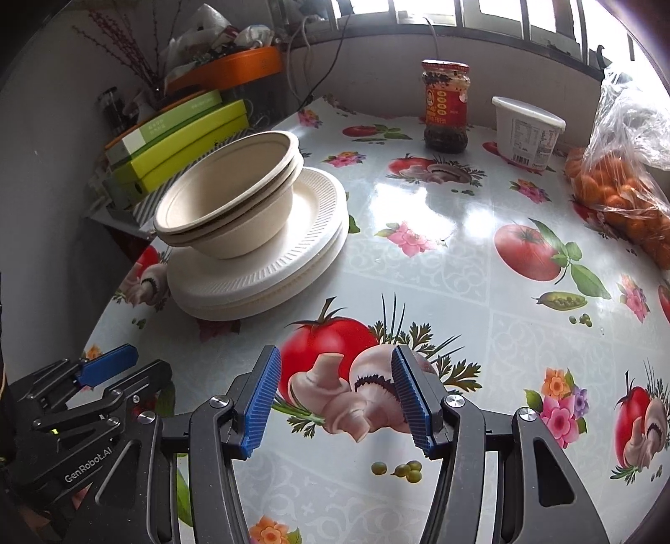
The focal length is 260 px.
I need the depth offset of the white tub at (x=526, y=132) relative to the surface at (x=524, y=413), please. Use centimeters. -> 16.4cm
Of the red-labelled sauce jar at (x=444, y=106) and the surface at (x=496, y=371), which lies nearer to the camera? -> the surface at (x=496, y=371)
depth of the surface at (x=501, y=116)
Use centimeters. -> 24.6cm
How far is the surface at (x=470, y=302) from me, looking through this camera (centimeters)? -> 15.7cm
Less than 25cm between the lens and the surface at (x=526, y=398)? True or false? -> true
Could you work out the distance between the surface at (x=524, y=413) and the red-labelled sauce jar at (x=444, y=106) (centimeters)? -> 34.6cm
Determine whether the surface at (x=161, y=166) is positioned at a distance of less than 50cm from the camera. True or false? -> true
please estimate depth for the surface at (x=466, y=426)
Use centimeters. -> 6.2cm
